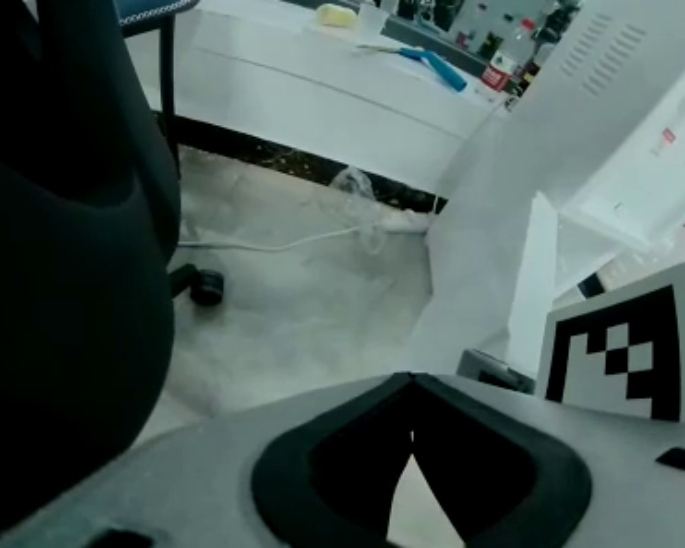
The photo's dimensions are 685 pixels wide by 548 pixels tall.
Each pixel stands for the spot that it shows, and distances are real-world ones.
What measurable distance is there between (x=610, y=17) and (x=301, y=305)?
0.75 metres

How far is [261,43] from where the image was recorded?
486mm

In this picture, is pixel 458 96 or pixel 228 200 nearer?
pixel 458 96

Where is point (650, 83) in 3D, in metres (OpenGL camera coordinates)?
(0.340, 0.213, -0.148)

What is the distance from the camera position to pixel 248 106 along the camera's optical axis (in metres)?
0.62

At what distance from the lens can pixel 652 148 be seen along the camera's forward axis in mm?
207

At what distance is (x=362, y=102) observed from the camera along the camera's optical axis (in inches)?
22.15

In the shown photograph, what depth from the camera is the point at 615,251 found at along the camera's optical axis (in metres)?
0.40

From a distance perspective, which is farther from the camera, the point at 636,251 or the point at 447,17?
the point at 447,17

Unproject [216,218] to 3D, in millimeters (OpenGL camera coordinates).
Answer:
(-298, 123, -647)

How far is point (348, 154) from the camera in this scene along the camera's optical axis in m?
0.69

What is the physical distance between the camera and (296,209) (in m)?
0.71

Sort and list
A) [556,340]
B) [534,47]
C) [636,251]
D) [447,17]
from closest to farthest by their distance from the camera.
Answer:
[556,340] < [534,47] < [636,251] < [447,17]

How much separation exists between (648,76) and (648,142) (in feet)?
0.32

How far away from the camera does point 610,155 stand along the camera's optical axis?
0.710 ft

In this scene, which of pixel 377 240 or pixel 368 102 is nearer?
pixel 368 102

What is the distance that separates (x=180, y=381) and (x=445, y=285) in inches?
21.51

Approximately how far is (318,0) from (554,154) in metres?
0.77

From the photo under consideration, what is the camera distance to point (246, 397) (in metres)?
0.48

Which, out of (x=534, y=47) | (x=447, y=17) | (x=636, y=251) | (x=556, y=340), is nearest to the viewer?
(x=556, y=340)

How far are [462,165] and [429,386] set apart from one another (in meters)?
0.67

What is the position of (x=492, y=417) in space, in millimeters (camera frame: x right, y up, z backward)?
(41, -44, -70)

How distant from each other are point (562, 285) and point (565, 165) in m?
0.37
